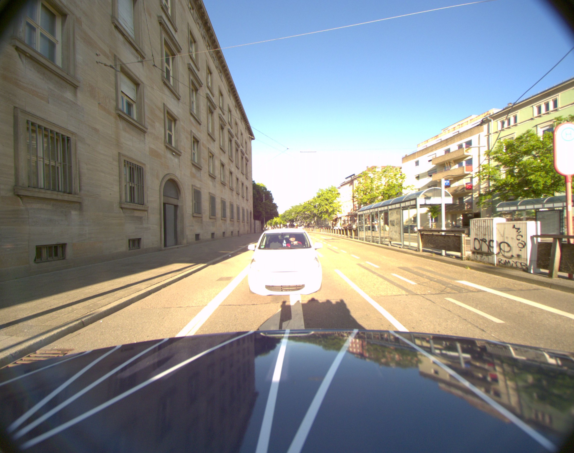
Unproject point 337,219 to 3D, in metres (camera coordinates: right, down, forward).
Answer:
(17.98, -3.25, 73.08)

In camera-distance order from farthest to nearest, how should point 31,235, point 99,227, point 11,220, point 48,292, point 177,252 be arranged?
point 177,252
point 99,227
point 31,235
point 11,220
point 48,292

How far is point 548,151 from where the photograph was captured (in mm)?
19368

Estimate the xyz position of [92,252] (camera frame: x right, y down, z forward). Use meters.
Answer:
(-7.39, 0.87, 7.59)

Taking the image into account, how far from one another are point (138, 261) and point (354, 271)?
927 cm

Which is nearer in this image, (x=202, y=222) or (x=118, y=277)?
(x=118, y=277)

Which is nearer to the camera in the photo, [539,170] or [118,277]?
[118,277]

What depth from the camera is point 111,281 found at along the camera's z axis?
6.01 metres

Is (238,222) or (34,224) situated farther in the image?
(238,222)

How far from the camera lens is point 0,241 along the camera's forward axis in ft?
17.1

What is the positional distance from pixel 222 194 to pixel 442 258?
20.3 m

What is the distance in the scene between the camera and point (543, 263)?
496 cm

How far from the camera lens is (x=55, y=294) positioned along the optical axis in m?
4.82

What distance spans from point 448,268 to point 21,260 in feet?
42.9

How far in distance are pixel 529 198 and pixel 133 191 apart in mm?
34326

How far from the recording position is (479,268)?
643cm

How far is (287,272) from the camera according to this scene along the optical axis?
4.09m

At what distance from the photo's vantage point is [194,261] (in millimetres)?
9451

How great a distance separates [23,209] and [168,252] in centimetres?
647

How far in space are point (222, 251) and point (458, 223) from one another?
36.9 m

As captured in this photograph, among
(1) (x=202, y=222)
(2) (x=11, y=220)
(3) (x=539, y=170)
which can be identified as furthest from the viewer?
(3) (x=539, y=170)

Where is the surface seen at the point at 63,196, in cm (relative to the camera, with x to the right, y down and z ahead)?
(-746, -108, 669)

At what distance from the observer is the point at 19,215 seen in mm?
5579
